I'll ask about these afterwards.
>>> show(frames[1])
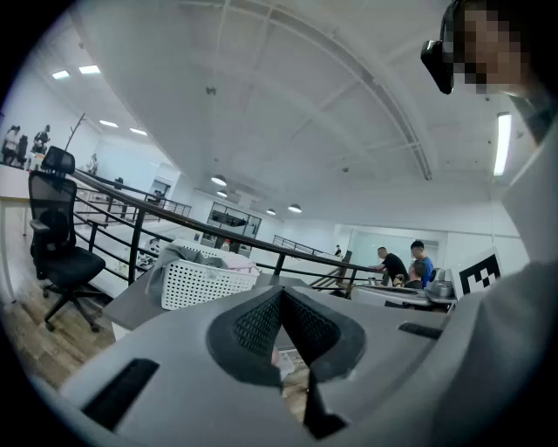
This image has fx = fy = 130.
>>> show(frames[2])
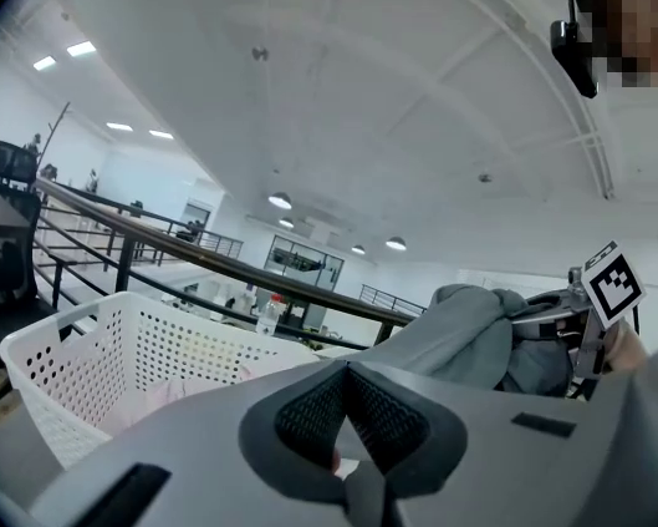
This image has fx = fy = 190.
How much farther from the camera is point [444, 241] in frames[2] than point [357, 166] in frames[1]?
4.0 ft
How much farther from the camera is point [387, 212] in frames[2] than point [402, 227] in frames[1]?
7.9 ft
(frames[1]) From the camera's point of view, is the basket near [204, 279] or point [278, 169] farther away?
point [278, 169]
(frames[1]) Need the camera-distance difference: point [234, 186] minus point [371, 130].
approx. 14.4 ft
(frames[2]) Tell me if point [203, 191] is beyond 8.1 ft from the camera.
yes
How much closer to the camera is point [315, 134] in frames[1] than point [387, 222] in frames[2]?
9.2 ft
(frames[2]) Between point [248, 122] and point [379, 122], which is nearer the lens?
point [379, 122]
